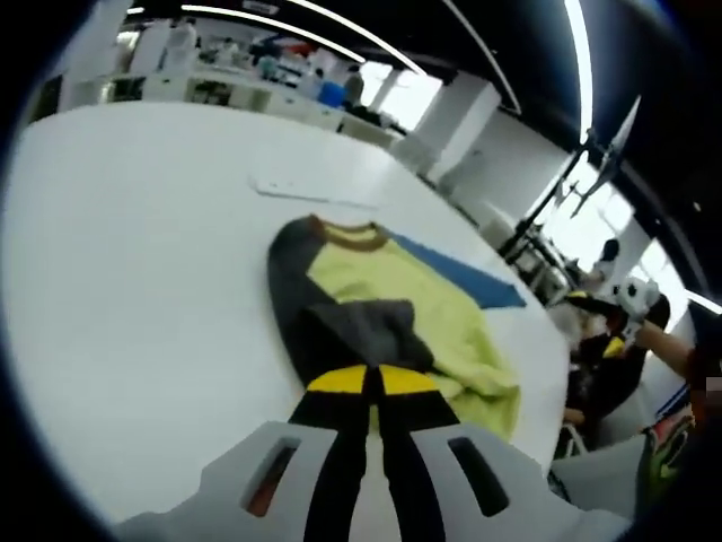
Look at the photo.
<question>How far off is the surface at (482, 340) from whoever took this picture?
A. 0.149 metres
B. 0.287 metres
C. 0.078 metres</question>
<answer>B</answer>
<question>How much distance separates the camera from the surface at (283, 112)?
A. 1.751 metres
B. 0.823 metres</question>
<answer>A</answer>
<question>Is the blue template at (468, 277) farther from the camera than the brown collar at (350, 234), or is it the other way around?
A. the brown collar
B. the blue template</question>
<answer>B</answer>
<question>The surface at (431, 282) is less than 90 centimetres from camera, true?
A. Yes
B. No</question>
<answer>A</answer>
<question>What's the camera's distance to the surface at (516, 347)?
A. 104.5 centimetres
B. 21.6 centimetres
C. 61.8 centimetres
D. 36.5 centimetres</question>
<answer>D</answer>
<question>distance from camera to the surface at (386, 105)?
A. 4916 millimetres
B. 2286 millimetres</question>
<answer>A</answer>
